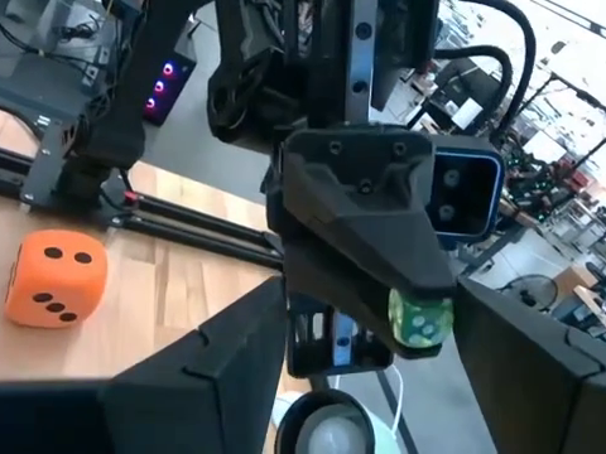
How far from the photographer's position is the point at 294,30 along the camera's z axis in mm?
191

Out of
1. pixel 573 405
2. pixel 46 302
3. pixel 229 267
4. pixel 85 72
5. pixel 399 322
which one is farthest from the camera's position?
pixel 85 72

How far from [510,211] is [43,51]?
134.81 inches

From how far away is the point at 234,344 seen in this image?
2.71 inches

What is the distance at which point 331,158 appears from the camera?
0.545 ft

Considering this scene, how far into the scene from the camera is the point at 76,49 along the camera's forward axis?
7.772 ft

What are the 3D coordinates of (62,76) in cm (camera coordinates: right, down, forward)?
(-118.1, -74.5, 210.1)

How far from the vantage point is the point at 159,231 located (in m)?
0.685

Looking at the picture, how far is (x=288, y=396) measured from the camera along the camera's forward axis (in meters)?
0.591

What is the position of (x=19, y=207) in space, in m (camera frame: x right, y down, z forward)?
(-0.384, -0.027, 0.583)

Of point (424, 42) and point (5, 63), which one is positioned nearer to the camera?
point (424, 42)

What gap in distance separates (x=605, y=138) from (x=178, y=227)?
4.751m

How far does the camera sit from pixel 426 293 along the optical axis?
10.5 centimetres

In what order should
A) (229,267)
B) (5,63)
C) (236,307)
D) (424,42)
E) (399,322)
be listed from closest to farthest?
(236,307)
(399,322)
(424,42)
(229,267)
(5,63)

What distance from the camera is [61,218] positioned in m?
0.608

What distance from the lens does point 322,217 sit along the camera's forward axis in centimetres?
13.9

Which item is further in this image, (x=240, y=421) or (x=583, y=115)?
(x=583, y=115)

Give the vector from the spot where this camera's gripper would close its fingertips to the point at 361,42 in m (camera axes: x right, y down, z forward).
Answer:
(0.005, -0.094, 0.056)

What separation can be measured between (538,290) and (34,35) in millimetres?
4132

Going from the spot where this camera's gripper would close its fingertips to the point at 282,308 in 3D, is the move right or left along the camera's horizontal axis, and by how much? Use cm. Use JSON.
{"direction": "left", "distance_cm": 2.4}

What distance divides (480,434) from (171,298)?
7.879ft

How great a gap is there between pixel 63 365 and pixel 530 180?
4094 millimetres

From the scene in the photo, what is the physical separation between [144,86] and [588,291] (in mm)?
3262

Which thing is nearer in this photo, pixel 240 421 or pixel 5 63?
pixel 240 421

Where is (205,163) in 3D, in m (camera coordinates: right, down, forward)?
(-0.613, -0.404, 2.645)

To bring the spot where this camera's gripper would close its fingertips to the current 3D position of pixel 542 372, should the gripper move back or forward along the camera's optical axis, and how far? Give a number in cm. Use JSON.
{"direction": "back", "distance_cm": 4.3}

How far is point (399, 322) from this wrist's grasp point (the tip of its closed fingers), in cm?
1.3
